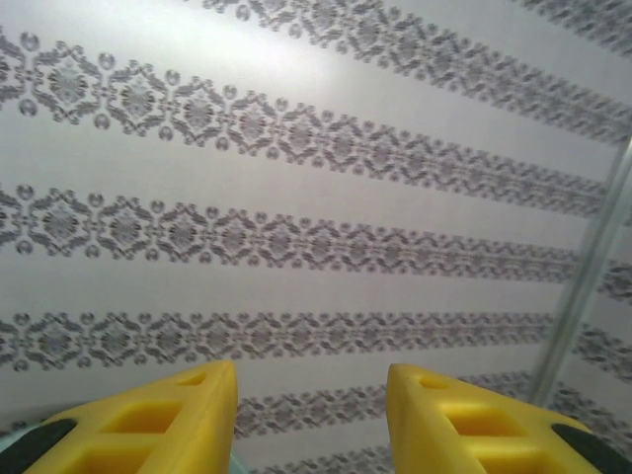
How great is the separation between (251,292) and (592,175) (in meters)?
0.64

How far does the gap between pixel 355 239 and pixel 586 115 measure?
1.508 ft

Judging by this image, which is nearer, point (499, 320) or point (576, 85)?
point (576, 85)

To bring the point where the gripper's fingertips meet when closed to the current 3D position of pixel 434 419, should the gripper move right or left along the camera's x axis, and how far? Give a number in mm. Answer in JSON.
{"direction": "right", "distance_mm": 21}

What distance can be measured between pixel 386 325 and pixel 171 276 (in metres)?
0.34

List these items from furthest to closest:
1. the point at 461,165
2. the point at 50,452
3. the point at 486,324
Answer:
the point at 486,324 > the point at 461,165 > the point at 50,452

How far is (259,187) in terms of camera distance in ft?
1.51

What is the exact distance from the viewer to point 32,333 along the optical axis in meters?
0.41

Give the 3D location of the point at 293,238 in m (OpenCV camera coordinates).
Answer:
(-0.020, -0.002, 0.501)

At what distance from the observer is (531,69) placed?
56.9 cm

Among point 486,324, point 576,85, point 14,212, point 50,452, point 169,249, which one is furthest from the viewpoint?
point 486,324

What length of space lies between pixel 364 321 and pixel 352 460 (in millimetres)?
279

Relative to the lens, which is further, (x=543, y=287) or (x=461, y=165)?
(x=543, y=287)

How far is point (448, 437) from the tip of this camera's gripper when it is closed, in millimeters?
38

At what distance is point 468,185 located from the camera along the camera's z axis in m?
0.59

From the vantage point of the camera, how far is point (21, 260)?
0.38m

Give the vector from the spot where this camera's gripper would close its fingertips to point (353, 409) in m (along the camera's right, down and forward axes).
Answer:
(0.071, 0.246, 0.548)

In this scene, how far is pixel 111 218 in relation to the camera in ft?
1.33

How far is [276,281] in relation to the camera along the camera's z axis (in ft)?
1.68

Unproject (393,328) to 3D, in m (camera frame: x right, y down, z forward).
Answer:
(0.135, 0.141, 0.621)

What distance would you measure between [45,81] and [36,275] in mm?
190

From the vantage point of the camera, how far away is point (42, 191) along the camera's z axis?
14.73 inches

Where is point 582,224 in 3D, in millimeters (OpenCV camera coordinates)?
(516, -29, 727)

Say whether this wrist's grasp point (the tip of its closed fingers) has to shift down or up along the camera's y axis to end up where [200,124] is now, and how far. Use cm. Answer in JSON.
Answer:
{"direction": "up", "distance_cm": 15.8}

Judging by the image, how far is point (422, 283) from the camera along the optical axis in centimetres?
61.6

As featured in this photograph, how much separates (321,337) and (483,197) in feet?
1.09

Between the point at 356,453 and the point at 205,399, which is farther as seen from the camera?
the point at 356,453
